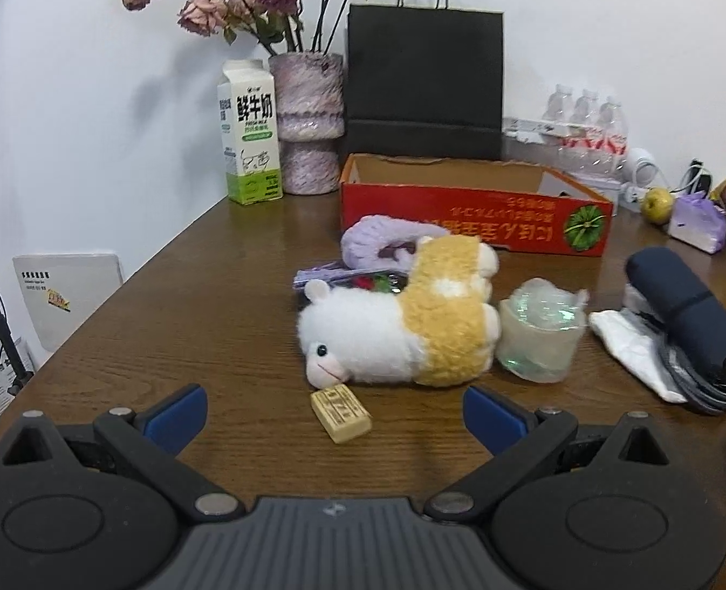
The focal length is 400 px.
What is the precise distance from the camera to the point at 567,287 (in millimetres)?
365

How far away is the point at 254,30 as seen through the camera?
0.517 m

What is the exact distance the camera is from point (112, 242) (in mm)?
827

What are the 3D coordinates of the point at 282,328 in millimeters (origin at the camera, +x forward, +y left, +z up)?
(299, 60, -25)

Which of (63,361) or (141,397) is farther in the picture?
(63,361)

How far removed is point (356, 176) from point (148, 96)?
504mm

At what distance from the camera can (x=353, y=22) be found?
0.532 m

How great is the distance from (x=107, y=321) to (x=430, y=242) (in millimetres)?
272

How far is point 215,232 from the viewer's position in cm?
49.6

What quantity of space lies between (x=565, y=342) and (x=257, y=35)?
23.73 inches

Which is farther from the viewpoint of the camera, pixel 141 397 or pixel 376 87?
pixel 376 87

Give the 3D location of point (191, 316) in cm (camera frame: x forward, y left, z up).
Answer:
(31.0, 14.0, -1.8)

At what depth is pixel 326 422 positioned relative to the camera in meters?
0.202

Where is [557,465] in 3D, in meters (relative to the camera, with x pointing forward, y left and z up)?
(0.083, -0.048, -0.041)

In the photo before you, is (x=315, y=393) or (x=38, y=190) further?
(x=38, y=190)

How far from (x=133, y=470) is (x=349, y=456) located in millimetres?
140

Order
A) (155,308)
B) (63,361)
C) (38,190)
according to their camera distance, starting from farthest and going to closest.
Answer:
1. (38,190)
2. (155,308)
3. (63,361)

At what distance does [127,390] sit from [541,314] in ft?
0.859

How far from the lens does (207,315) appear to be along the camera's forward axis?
1.025 ft

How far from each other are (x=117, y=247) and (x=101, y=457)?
3.053ft

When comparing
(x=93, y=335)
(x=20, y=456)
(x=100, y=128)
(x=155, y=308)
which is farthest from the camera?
(x=100, y=128)

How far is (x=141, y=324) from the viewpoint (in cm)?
29.5

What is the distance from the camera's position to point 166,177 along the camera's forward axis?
757mm
